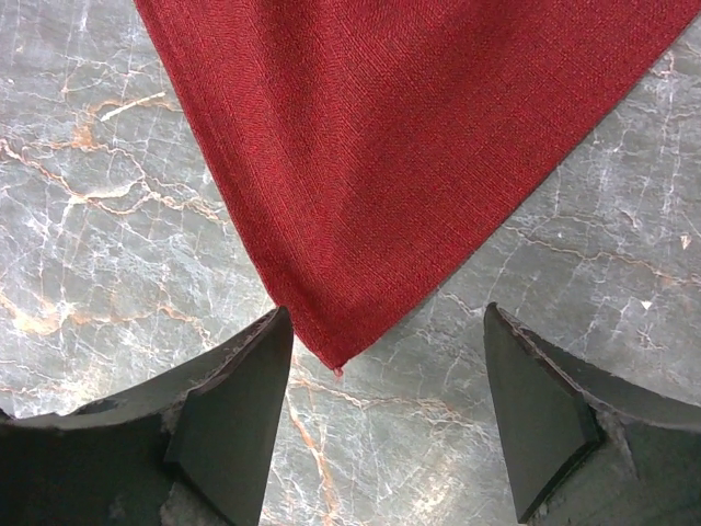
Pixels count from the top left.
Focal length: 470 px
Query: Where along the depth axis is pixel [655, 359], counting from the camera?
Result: 15.0 centimeters
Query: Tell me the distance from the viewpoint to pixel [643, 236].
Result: 15.0 centimeters
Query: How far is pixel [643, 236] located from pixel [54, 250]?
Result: 24.5 centimeters
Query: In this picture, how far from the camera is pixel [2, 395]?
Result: 24.0 centimeters
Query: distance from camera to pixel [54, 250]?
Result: 22.8 centimeters
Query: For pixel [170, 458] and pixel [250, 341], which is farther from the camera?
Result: pixel [250, 341]
